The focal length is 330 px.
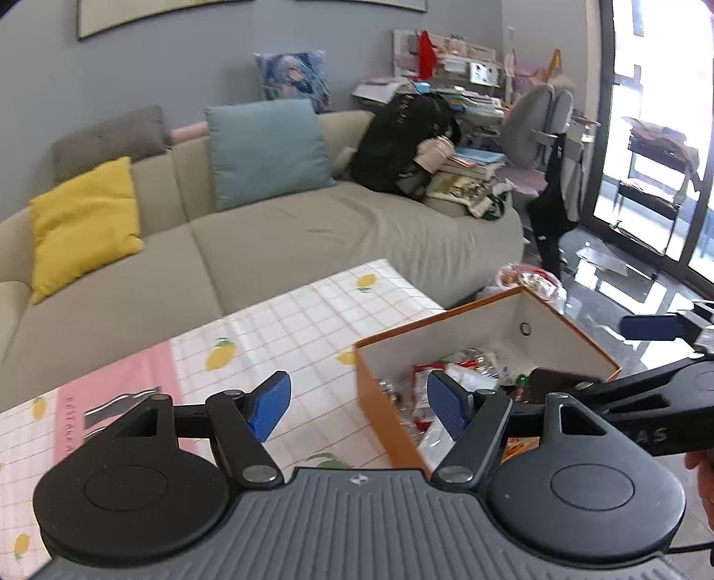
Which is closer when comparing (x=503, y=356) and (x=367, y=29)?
(x=503, y=356)

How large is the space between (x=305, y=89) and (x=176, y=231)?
83.1 centimetres

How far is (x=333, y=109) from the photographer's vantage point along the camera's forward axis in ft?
4.747

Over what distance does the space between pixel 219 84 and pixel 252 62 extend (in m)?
0.180

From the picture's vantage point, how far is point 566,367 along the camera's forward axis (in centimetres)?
43.0

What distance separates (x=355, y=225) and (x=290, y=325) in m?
0.414

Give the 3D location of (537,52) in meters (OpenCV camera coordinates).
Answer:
(1.192, -1.641, 1.530)

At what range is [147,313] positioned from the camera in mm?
644

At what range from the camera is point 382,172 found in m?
1.117

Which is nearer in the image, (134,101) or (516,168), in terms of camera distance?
(134,101)

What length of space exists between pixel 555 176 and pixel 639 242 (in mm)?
1000

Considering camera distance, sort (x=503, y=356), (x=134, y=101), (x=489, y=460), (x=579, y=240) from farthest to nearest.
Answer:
1. (x=579, y=240)
2. (x=134, y=101)
3. (x=503, y=356)
4. (x=489, y=460)

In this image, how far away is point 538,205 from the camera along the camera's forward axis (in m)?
1.140

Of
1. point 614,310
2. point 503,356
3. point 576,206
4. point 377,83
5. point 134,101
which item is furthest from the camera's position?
point 614,310

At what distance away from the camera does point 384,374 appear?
1.487ft

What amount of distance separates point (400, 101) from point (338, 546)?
1304mm

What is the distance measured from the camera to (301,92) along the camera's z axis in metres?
1.241

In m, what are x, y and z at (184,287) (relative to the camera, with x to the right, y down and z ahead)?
(-0.418, -0.025, 0.725)

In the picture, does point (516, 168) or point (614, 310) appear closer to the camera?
point (516, 168)

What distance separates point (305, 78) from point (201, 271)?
3.278 ft

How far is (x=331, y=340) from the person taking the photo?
0.572 meters

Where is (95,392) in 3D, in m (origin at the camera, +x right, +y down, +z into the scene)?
(-0.494, 0.177, 0.460)

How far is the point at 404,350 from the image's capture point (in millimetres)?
442
